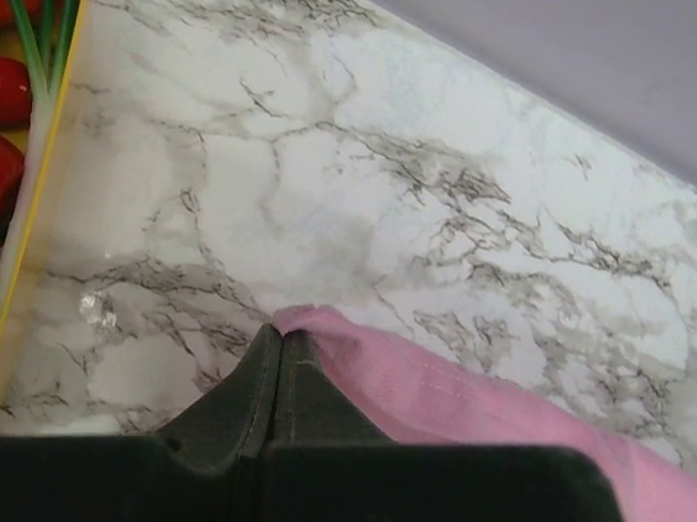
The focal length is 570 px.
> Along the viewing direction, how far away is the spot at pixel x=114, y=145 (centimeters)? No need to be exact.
About 29cm.
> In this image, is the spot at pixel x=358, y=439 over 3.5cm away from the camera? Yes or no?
Yes.
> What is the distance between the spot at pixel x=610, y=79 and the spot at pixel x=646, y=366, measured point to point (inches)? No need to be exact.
About 8in.
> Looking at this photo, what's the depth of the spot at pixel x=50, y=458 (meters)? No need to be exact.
About 0.03m.
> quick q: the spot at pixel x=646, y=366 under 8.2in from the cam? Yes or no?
No.
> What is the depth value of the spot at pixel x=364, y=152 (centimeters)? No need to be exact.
About 35cm.
